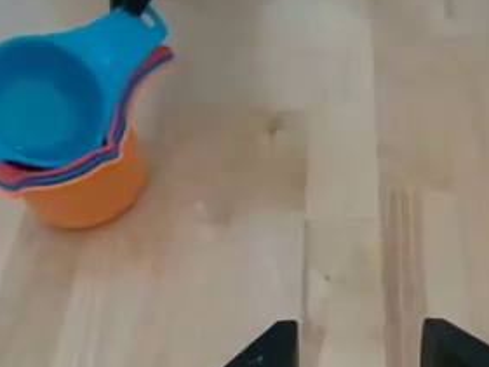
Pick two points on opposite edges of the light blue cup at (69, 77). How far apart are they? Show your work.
True span ~ 6.8 cm
Edges: (58, 33), (89, 153)
Apparent span = sqrt((89 - 58)**2 + (153 - 33)**2) = 124 px
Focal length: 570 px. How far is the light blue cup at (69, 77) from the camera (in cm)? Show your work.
Distance = focal length * true span / apparent span = 570 * 6.8 / 124 = 31.3 cm
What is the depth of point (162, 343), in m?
0.317
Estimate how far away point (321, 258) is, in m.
0.340
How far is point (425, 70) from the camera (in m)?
0.419
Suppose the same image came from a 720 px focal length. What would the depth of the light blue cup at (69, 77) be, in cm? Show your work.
Distance = focal length * true span / apparent span = 720 * 6.8 / 124 = 39.5 cm
